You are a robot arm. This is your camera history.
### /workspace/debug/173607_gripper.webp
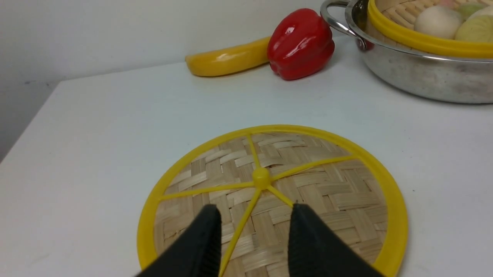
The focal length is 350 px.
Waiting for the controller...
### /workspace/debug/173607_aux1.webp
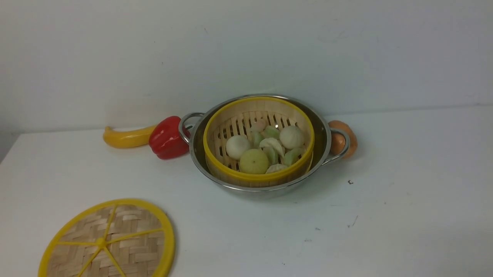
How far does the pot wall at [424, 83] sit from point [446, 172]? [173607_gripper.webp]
4.3 inches.
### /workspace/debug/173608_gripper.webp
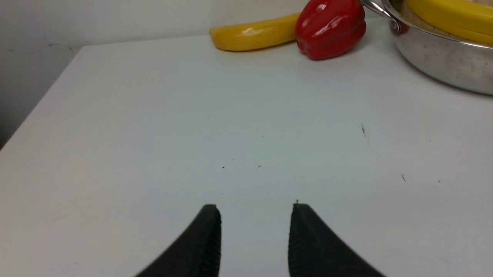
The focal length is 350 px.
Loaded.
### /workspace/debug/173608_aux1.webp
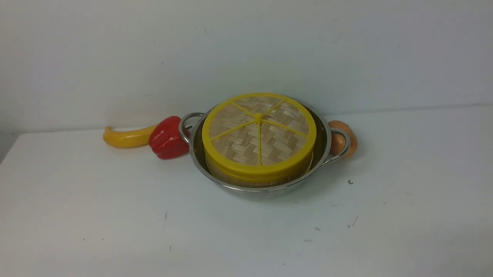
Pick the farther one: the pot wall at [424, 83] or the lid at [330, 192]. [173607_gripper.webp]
The pot wall.
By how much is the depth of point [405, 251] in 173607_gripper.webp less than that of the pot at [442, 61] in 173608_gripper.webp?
4.2 inches.
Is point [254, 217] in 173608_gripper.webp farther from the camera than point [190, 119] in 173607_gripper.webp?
No.
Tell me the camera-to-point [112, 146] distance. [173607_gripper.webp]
16.0 inches.
